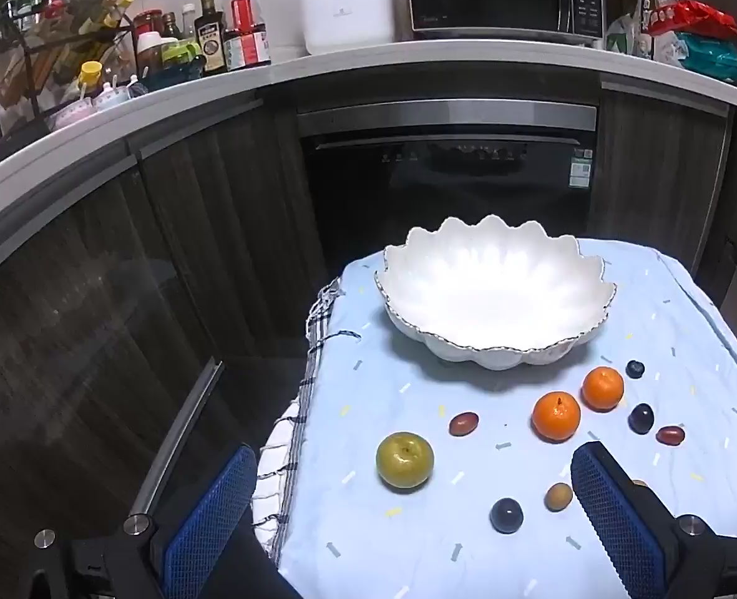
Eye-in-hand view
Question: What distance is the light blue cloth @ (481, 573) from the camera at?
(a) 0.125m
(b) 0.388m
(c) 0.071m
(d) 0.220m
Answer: d

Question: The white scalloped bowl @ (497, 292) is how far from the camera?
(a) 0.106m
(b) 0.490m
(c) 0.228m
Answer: b

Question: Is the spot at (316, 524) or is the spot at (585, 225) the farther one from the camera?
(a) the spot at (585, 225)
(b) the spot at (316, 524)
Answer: a

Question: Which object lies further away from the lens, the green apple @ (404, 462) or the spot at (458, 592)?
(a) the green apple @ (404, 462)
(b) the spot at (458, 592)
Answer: a

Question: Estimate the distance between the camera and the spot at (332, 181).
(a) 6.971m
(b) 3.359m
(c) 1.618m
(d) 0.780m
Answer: d

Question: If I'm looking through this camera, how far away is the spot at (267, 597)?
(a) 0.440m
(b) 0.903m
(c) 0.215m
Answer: c

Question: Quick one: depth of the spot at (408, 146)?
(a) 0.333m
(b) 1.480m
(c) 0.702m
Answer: c

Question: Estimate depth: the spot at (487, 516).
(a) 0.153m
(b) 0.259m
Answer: b

